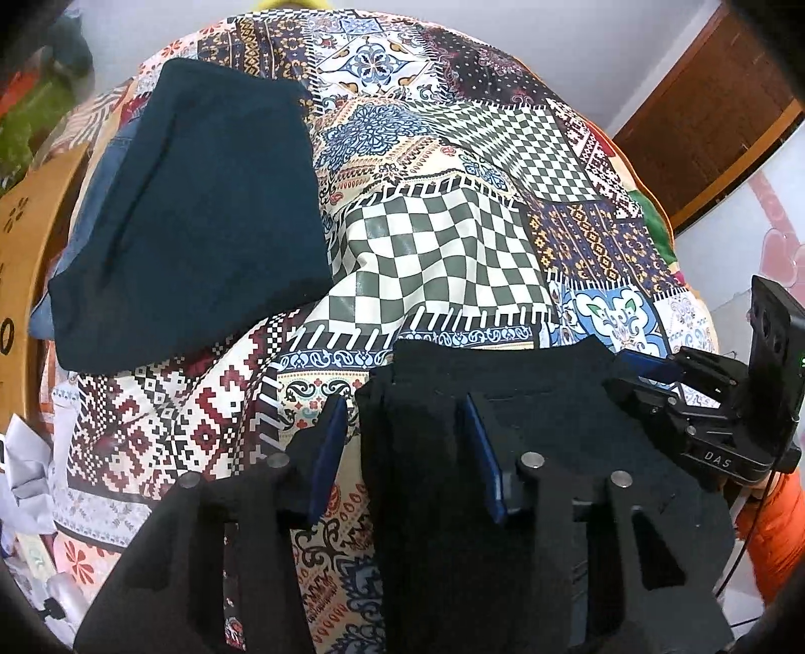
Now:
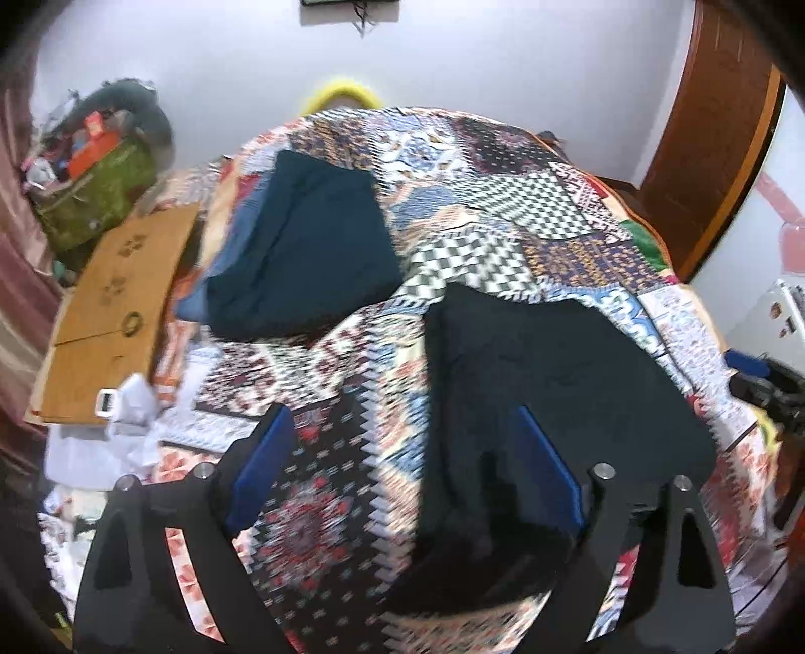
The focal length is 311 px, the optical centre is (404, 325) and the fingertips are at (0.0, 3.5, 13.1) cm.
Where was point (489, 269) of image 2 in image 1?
[481, 261]
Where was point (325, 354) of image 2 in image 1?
[206, 415]
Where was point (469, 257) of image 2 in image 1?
[449, 239]
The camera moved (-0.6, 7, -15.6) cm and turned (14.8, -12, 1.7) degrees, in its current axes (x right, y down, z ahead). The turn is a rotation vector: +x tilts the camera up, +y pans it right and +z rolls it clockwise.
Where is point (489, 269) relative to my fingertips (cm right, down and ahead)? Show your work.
Match in image 1: (481, 261)
Lens distortion: small
Corrected for the turn = (481, 261) rotated by (-14.8, 12, -1.7) degrees = (552, 337)
Shift in y = 337 − 269 = 68 px
Pixels from centre = 337 − 325 = 12 px
Depth = (focal length × move down − pixels from centre × move ahead) ÷ shift = (311 × 7 − 12 × (-15.6)) ÷ 68 = (2177 − (-187.2)) ÷ 68 = 2364.2 ÷ 68 = 34.8 cm
Right of the camera ≈ 9.9 cm
Down from the camera ≈ -6.4 cm
From the fingertips = (right, down, depth) − fingertips = (9.9, -6.4, 34.8) − (0.0, 3.5, 13.1) = (9.9, -9.9, 21.7) cm
Would the fingertips close on that exact spot? no
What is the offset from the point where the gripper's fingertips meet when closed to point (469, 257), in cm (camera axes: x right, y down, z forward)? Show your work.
Match in image 1: (449, 239)
Lens distortion: small
Corrected for the turn = (449, 239) rotated by (-14.8, 12, -1.7) degrees = (514, 317)
Shift in y = 317 − 257 = 60 px
Pixels from centre = 317 − 325 = -8 px
Depth = (focal length × move down − pixels from centre × move ahead) ÷ shift = (311 × 7 − (-8) × (-15.6)) ÷ 60 = (2177 − 124.8) ÷ 60 = 2052.2 ÷ 60 = 34.2 cm
Right of the camera ≈ 7.4 cm
Down from the camera ≈ -7.7 cm
From the fingertips = (right, down, depth) − fingertips = (7.4, -7.7, 34.2) − (0.0, 3.5, 13.1) = (7.4, -11.2, 21.1) cm
Would the fingertips close on that exact spot? no
